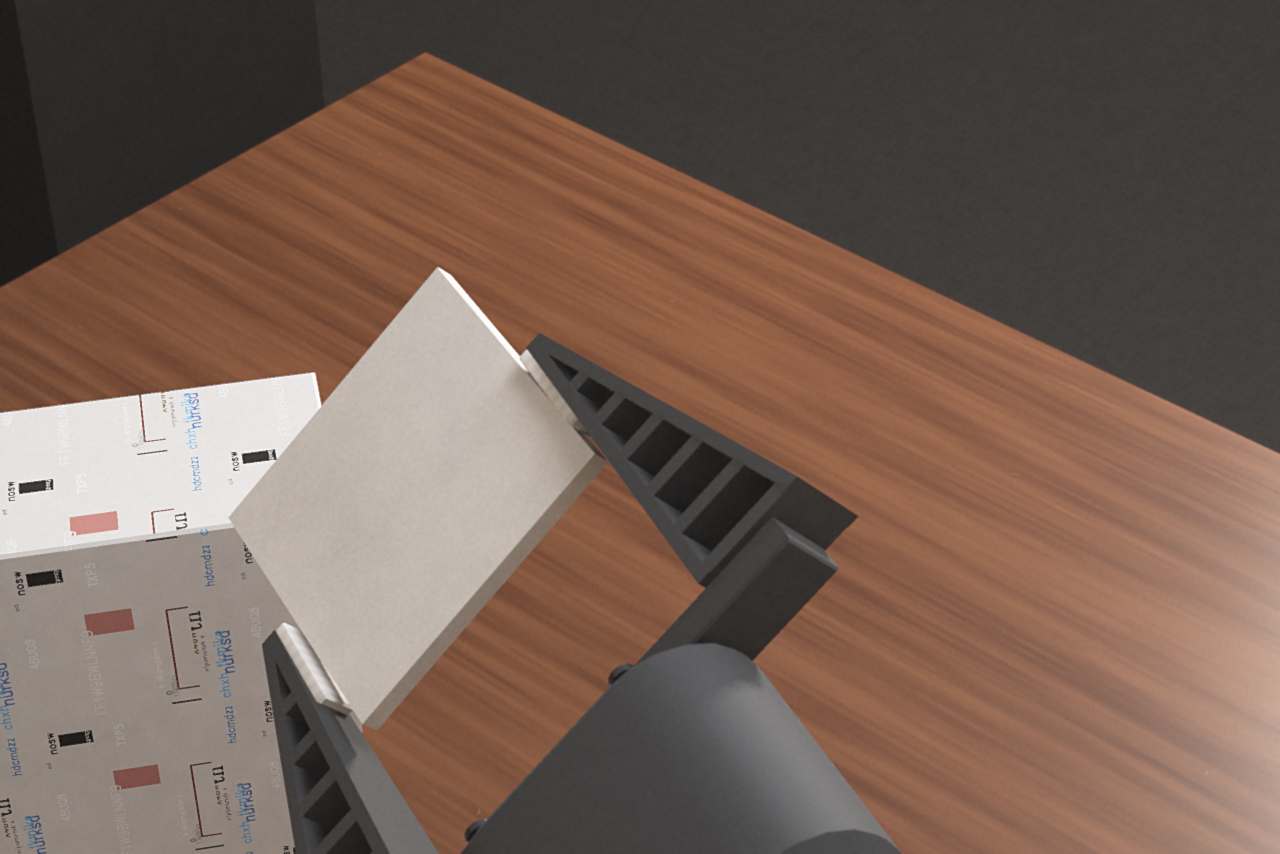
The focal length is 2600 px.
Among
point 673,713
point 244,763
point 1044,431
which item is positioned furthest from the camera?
point 1044,431

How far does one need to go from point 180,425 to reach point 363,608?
171 mm

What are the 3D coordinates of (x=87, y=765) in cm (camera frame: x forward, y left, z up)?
(62.4, 13.3, -8.1)

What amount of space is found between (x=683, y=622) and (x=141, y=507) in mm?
222

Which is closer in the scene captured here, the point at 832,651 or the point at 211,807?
the point at 211,807

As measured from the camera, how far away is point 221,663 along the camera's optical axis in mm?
613

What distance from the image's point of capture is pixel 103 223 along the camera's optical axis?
2.155m

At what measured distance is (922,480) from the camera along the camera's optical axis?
925 millimetres

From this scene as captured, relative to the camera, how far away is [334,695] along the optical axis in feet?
1.498

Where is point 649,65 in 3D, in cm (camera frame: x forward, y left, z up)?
(274.2, -1.0, 38.1)

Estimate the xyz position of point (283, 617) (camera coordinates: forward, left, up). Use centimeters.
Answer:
(60.8, 8.3, -4.5)

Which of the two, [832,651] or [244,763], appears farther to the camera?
[832,651]

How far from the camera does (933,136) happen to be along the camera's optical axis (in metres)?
2.632

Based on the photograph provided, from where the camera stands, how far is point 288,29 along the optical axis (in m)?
2.229

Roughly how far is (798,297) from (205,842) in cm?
43.0

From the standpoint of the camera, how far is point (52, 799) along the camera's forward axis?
0.628 metres

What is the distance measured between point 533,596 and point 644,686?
1.594ft

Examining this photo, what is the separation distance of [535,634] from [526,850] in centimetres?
46.9

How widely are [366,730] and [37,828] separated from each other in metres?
0.205

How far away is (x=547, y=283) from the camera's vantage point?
3.345 feet

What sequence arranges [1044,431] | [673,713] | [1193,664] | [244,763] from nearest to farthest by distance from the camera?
[673,713] → [244,763] → [1193,664] → [1044,431]

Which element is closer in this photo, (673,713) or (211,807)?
(673,713)

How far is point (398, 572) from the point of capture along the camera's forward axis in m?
0.457
